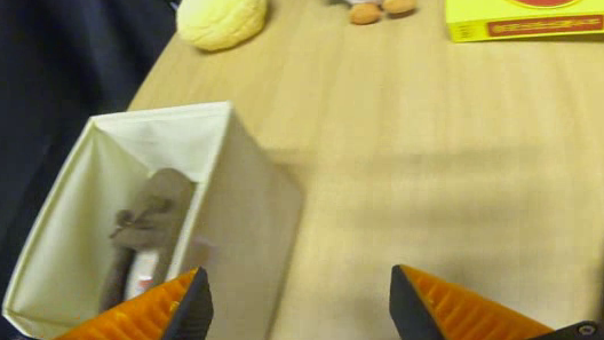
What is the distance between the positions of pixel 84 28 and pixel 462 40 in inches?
38.00

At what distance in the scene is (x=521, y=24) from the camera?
14.83 inches

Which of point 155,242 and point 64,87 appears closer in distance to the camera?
point 155,242

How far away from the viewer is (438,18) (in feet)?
1.569

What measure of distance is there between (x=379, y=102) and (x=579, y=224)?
0.287 meters

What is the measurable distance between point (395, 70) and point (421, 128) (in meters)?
0.111

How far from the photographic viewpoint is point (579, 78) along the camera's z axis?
0.346 metres

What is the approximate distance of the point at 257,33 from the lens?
62.4 cm

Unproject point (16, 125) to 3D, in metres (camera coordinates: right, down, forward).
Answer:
(-0.694, -0.098, 0.718)

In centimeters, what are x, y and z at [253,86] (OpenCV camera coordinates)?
(-7.4, -14.5, 55.5)

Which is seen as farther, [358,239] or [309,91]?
[309,91]

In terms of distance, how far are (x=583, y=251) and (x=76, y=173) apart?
51.5cm

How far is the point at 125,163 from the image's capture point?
0.401 meters

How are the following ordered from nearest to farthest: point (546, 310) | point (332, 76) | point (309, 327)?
point (546, 310), point (309, 327), point (332, 76)

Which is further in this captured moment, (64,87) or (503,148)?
(64,87)

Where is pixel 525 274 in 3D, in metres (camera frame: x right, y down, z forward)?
(0.203, 0.116, 0.289)

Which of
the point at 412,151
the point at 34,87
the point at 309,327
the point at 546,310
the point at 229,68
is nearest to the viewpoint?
the point at 546,310

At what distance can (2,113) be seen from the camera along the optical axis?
680 mm

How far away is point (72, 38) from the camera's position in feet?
2.796

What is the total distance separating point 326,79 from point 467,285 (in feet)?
1.156

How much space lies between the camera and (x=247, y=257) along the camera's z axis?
0.301 m

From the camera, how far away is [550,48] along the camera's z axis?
38.1cm

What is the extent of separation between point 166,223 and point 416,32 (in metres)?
0.432
